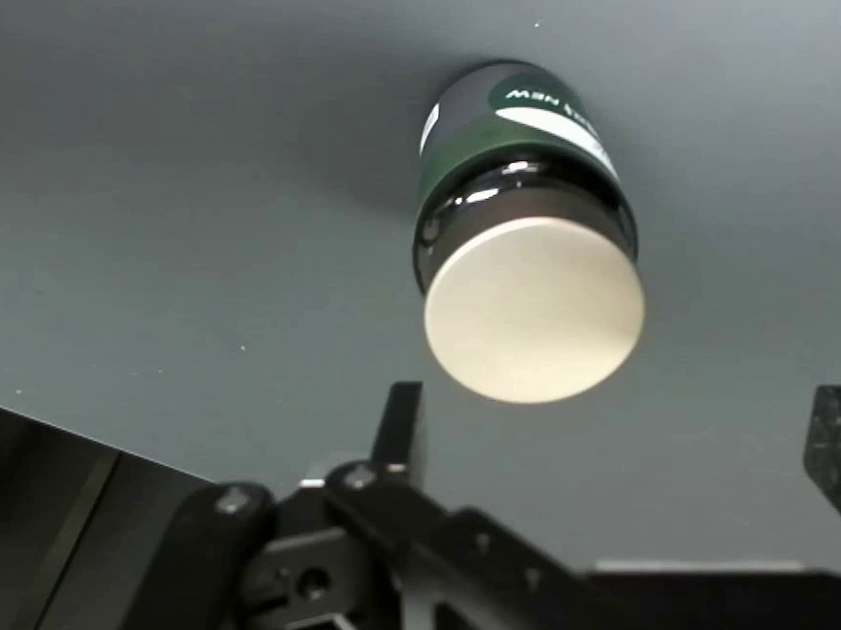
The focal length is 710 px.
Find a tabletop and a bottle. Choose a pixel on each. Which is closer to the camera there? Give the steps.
Tabletop: pixel (834, 170), depth ≈ 28.6 cm
Bottle: pixel (528, 238), depth ≈ 16.5 cm
Depths: 16.5 < 28.6
Closer to the camera: bottle
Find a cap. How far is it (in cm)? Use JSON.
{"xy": [532, 315], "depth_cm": 17.5}
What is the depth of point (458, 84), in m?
0.249
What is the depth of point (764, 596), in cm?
9.1
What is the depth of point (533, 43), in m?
0.252
